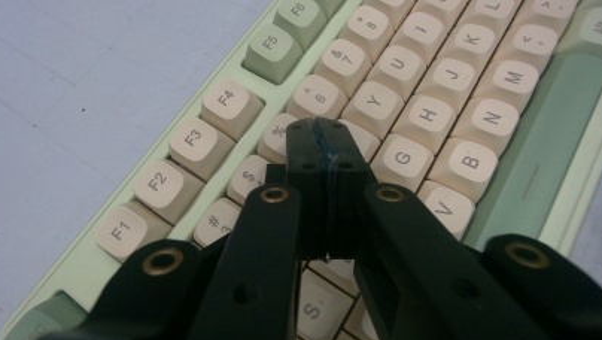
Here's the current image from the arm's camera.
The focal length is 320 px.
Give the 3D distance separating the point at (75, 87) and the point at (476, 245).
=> about 21.2 centimeters
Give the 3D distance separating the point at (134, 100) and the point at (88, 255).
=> about 9.2 centimeters
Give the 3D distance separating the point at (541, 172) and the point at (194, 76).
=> about 16.0 centimeters
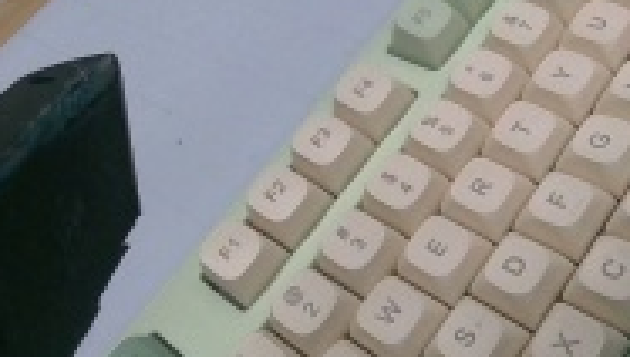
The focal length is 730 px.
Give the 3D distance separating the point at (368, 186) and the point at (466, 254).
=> about 3.1 centimeters
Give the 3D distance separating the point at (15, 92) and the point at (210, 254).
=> about 10.4 centimeters
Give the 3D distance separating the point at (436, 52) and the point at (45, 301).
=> about 14.7 centimeters
